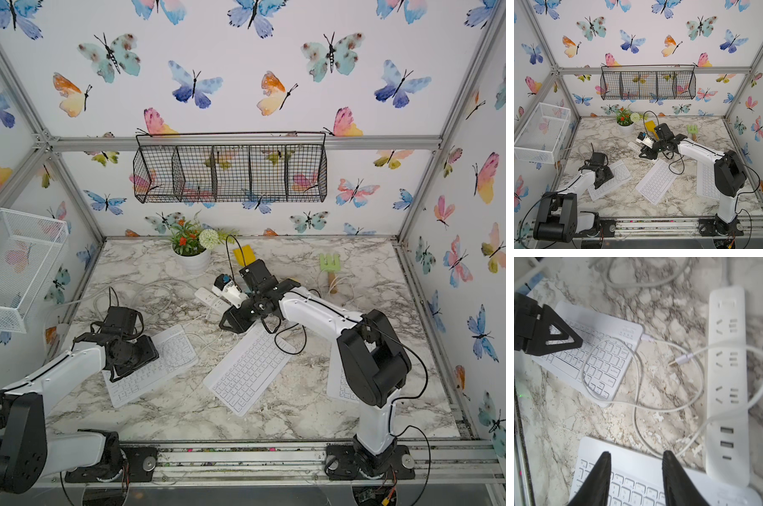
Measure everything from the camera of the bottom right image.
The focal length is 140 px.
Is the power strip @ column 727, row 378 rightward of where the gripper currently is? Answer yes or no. Yes.
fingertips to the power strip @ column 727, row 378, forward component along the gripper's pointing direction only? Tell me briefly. 8.8 cm from the fingertips.
